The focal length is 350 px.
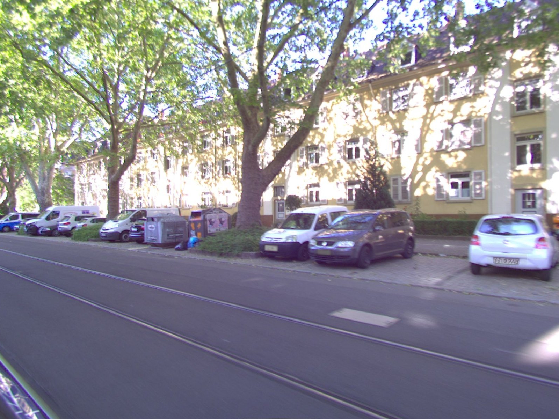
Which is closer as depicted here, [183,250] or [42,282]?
[42,282]

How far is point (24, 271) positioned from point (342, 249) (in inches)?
347

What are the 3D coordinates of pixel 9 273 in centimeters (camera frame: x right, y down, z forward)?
(-728, 167, 941)

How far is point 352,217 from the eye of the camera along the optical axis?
38.5ft

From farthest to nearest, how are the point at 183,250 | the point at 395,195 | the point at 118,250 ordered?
the point at 395,195, the point at 118,250, the point at 183,250

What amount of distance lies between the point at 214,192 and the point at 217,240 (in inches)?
871

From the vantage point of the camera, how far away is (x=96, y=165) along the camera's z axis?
52.7 meters

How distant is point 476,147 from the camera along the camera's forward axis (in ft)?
64.2

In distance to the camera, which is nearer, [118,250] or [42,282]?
[42,282]

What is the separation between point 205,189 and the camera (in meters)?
35.8

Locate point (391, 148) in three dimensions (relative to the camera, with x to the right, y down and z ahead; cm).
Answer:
(735, -387, 2288)

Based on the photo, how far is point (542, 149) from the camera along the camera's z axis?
21.4m

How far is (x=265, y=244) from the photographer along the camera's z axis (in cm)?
1127

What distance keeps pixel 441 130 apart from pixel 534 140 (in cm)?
460

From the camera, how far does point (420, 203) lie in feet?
66.1

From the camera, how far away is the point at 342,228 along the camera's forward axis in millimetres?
10258

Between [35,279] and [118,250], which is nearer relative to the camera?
[35,279]

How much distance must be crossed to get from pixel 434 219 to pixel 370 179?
451cm

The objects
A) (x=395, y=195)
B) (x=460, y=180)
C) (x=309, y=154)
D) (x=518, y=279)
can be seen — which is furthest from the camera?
(x=309, y=154)

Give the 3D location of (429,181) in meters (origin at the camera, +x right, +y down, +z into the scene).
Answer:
(9.15, -1.67, 21.27)

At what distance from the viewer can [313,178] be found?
26839 mm

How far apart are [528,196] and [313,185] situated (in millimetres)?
16554

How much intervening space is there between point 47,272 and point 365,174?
1665cm
